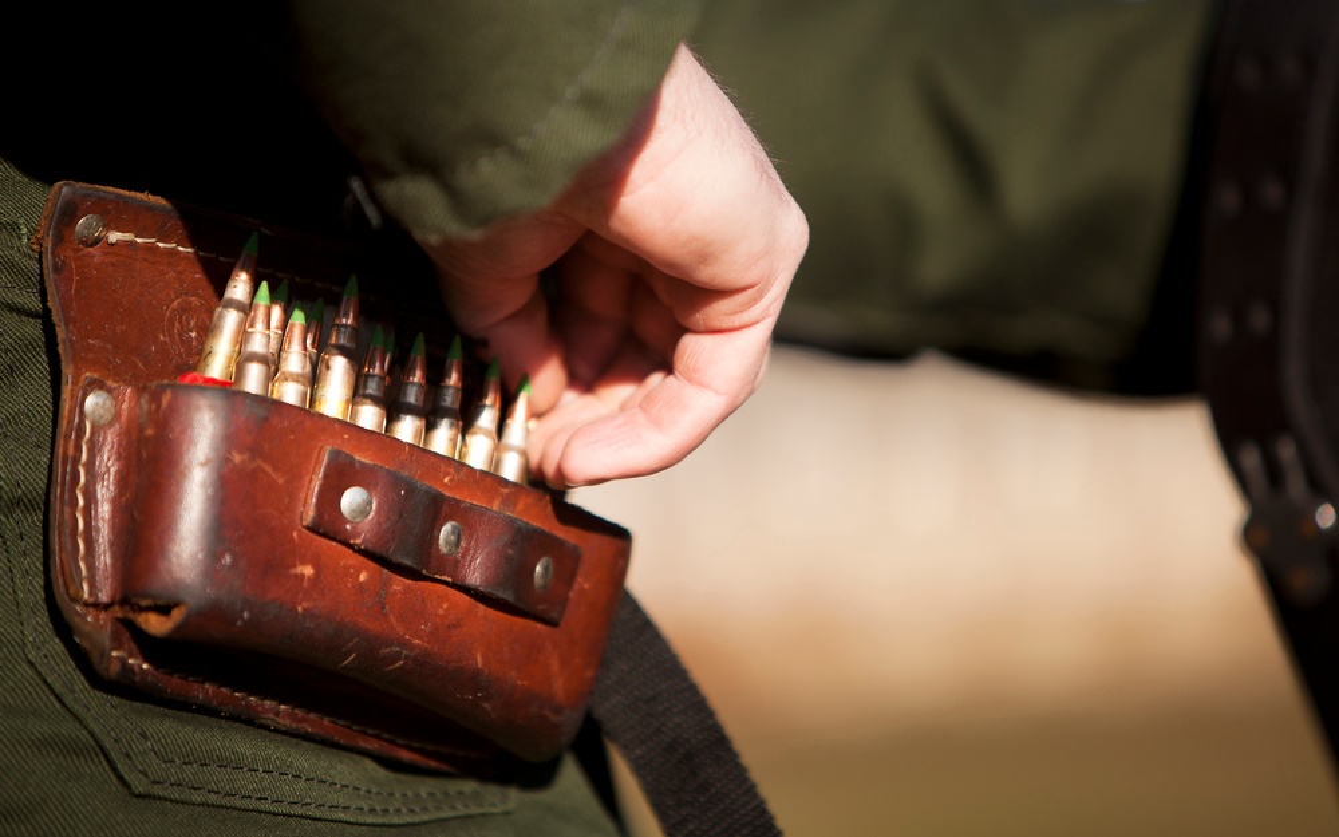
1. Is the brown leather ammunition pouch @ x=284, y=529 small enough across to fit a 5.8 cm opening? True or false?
false
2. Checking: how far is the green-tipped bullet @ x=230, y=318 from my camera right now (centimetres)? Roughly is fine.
42 cm
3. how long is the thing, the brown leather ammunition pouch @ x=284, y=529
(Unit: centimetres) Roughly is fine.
18 cm
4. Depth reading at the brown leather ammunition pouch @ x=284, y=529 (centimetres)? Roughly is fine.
41 cm
